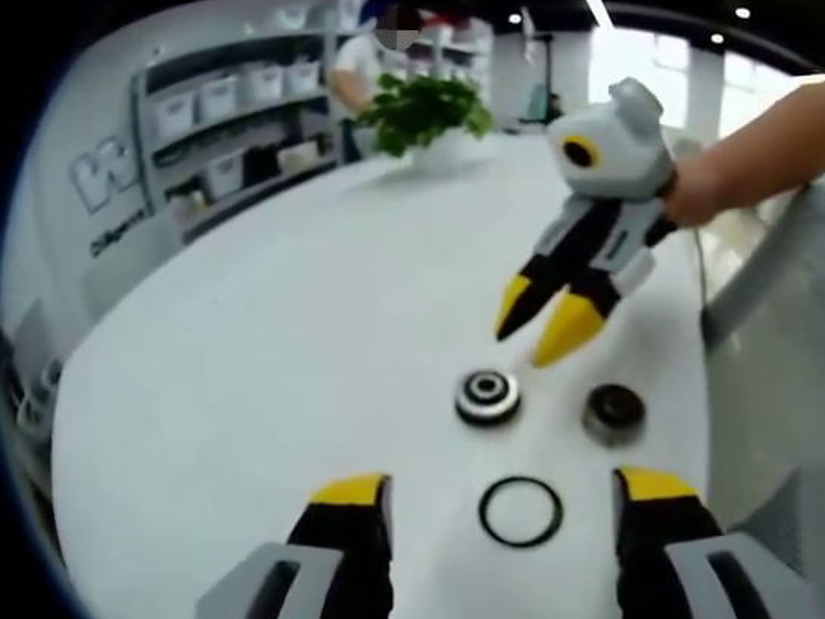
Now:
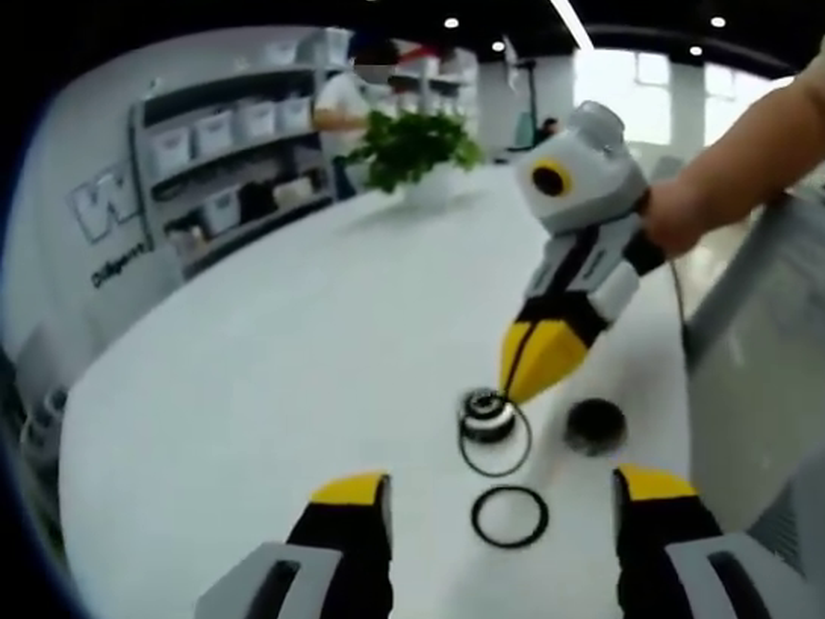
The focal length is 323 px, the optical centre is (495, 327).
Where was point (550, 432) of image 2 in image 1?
[562, 418]
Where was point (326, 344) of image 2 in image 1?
[325, 311]
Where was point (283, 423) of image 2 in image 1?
[277, 397]
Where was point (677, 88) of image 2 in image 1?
[695, 73]
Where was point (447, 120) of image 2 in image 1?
[461, 85]
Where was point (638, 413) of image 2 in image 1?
[657, 400]
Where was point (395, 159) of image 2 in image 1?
[406, 123]
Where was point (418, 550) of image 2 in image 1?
[420, 543]
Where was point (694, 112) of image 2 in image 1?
[711, 99]
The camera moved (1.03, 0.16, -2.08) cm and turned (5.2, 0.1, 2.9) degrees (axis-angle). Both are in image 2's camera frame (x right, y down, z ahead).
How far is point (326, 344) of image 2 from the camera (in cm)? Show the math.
Match in image 1: (325, 311)
Lens distortion: too large to triangulate
Estimated depth ≈ 33.6 cm
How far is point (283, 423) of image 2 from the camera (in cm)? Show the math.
Match in image 1: (277, 397)
Lens distortion: too large to triangulate
Estimated depth ≈ 23.8 cm
